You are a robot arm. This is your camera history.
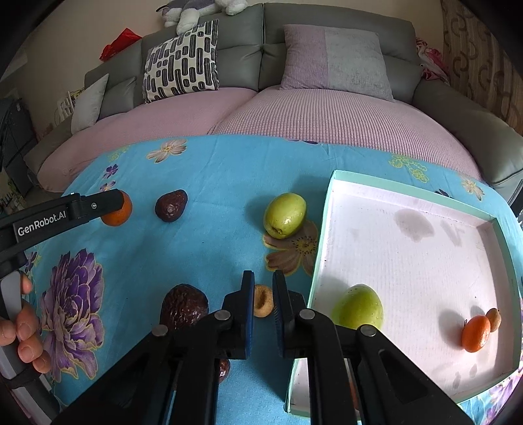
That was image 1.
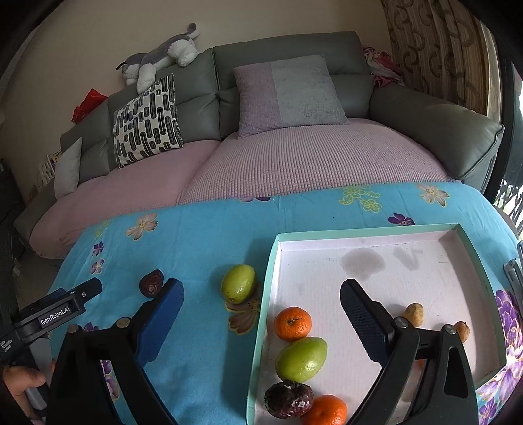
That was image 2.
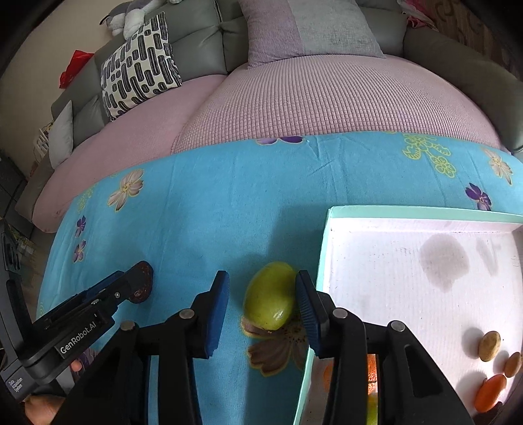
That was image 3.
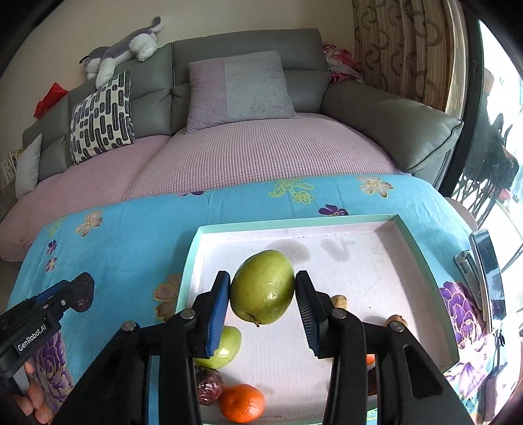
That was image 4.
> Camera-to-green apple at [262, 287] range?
103 millimeters
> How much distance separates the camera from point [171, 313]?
204 millimeters
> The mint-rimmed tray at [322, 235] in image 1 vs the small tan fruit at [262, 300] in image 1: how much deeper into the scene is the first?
29 millimeters
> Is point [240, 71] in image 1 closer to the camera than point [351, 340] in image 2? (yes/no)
no
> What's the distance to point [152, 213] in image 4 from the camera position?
330 millimeters
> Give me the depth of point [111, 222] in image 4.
317 millimeters
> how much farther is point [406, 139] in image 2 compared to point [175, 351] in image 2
272 millimeters
